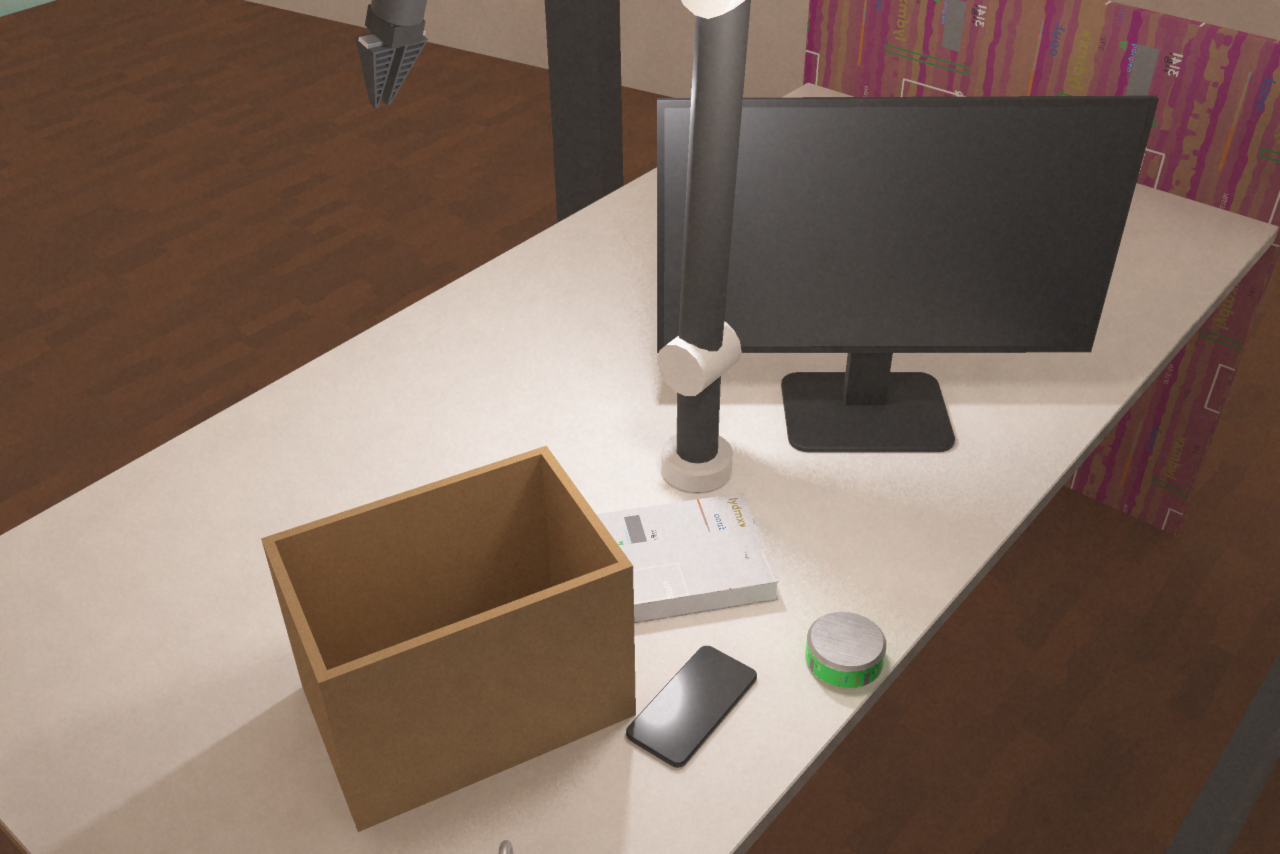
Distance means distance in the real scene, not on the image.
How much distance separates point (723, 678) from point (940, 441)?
1.635 ft

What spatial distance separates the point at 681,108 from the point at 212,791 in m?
0.88

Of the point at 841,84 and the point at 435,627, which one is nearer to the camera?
the point at 435,627

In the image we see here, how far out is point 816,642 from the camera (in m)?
1.32

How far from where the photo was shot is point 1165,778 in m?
2.05

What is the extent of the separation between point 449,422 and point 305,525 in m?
0.49

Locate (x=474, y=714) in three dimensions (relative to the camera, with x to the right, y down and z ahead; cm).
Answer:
(-15.7, 27.2, 116.6)

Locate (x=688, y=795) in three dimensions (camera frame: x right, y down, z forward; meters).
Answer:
(0.048, 0.362, 1.212)

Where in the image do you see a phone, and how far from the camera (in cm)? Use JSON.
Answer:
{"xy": [691, 706], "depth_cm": 128.7}

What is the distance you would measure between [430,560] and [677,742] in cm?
31.7

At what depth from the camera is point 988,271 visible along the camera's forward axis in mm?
1537

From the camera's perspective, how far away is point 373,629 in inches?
51.57

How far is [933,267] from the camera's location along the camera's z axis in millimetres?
1534

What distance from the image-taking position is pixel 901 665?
4.445ft

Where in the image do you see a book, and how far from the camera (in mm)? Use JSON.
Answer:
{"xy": [693, 556], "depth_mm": 1428}

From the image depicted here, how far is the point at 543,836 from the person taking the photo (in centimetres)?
117.8

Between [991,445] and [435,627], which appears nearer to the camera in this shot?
[435,627]

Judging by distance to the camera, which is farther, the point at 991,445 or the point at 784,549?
the point at 991,445

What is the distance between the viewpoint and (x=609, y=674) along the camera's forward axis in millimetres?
1229
